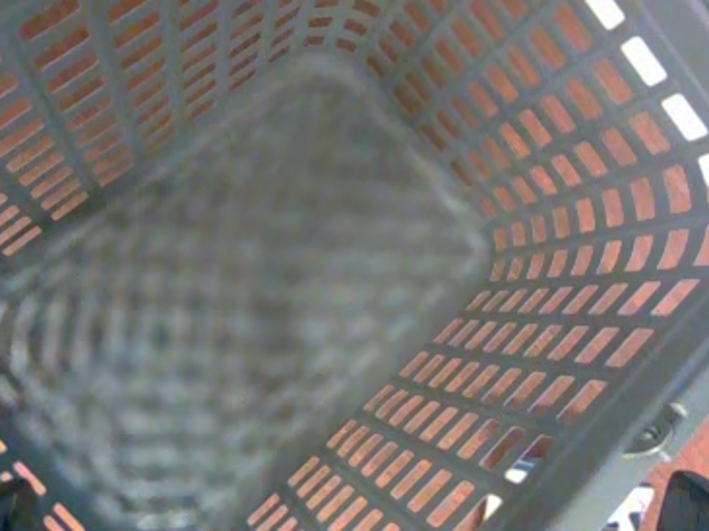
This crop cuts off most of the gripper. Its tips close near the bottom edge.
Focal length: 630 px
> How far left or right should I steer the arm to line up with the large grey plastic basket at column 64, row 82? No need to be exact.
Left: 5 in.
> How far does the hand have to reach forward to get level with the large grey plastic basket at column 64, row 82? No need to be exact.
Around 9 in.
